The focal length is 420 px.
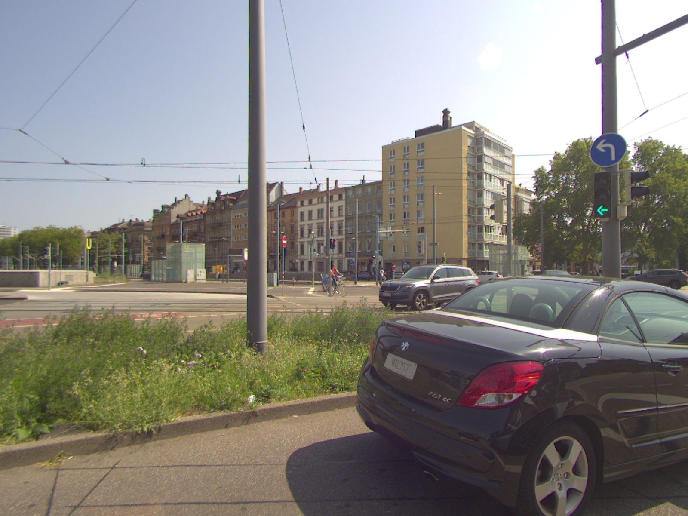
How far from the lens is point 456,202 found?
65248 millimetres

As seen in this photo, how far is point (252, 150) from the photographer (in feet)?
19.8

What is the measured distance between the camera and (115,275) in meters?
50.4

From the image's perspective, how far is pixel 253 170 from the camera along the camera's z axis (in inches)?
236

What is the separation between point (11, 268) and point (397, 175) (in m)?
54.6

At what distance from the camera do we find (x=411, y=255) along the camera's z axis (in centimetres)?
7071

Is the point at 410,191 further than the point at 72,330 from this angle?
Yes

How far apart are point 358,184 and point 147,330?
74.9 meters

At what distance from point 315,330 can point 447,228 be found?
200ft

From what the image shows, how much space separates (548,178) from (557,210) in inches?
331

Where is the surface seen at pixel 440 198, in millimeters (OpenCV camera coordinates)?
(15281, -9058, 67203)

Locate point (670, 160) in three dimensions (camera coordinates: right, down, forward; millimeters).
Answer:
(48302, -13943, 62498)

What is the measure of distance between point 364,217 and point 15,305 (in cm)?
6500

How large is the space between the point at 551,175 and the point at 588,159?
218 ft

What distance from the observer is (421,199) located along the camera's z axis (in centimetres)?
7006

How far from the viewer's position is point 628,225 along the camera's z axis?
229 ft

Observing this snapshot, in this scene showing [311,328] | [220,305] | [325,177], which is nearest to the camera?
[311,328]

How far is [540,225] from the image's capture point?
212 ft

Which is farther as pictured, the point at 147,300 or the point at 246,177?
the point at 147,300

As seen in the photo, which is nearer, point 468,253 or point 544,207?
point 544,207

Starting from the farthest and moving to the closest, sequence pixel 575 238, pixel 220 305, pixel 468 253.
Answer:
pixel 468 253
pixel 575 238
pixel 220 305

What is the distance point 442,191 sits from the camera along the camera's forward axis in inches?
2632

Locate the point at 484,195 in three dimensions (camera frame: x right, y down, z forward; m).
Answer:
(22.77, -9.64, 68.23)
